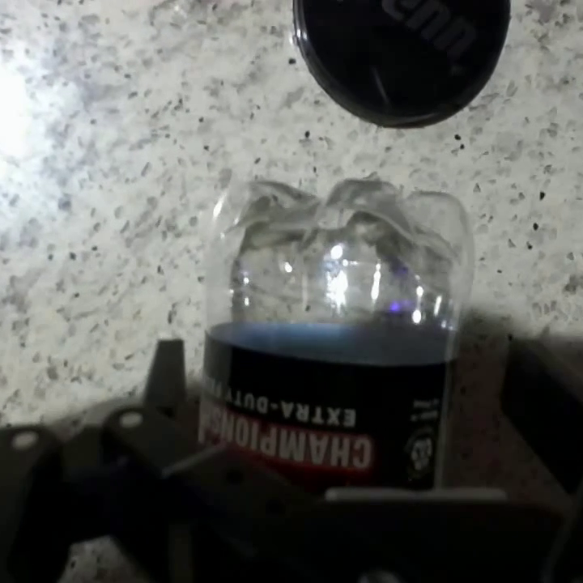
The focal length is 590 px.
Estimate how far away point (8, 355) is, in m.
0.21
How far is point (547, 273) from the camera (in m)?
0.23
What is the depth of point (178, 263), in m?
0.21
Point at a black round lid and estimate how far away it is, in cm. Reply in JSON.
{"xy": [405, 56], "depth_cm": 20.7}
